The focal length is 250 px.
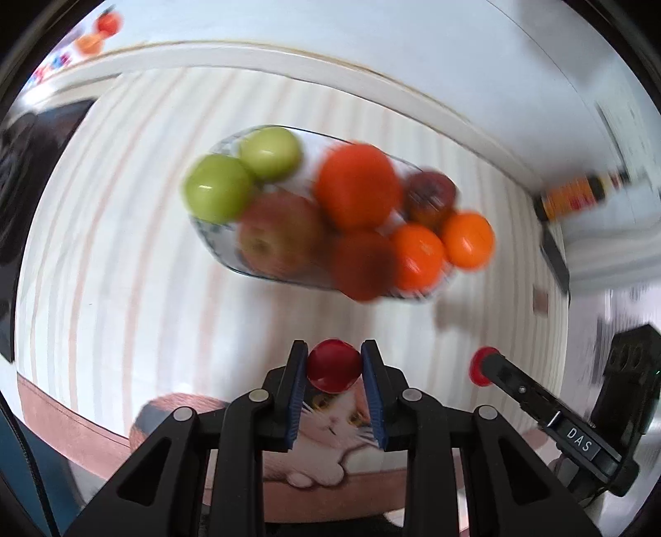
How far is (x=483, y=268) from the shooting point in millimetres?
307

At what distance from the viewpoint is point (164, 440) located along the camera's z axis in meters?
0.05

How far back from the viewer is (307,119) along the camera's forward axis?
0.26 metres

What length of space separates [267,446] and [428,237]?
7.94 inches

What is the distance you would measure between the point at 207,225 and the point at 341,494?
304 mm

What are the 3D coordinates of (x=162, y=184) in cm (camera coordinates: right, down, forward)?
(-17.2, -9.7, 20.1)

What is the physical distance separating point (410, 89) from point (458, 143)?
0.13 metres

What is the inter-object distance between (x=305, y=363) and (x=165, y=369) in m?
0.16

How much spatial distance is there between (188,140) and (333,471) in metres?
0.39

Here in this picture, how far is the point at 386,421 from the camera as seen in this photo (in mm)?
69

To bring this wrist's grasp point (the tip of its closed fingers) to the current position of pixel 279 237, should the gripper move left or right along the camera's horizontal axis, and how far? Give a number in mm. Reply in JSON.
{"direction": "left", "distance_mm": 35}

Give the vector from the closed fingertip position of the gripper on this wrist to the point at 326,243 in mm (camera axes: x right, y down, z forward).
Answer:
(-4, -61, 54)

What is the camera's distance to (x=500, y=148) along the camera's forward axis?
12.83 inches

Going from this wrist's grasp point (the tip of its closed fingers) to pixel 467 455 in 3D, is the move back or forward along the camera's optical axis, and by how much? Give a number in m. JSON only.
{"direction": "back", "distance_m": 0.073}

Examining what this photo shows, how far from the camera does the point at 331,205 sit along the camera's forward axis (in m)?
0.20

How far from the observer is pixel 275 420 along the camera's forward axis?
69mm

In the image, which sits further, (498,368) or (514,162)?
(514,162)

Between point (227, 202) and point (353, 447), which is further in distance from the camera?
point (353, 447)

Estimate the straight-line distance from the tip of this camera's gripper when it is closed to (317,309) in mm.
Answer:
103

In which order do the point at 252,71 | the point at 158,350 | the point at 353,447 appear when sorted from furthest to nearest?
the point at 252,71 > the point at 353,447 > the point at 158,350

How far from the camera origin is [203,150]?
21.8 centimetres

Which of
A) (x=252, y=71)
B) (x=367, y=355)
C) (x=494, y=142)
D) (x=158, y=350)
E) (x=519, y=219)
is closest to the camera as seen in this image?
(x=367, y=355)

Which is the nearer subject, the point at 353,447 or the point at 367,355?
the point at 367,355

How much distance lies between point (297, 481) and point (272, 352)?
0.472ft

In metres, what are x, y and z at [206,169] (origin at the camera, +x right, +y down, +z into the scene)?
(-0.091, -0.080, 0.154)

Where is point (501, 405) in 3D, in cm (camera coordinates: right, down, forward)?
(26.1, 19.4, 29.2)

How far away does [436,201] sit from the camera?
0.22 meters
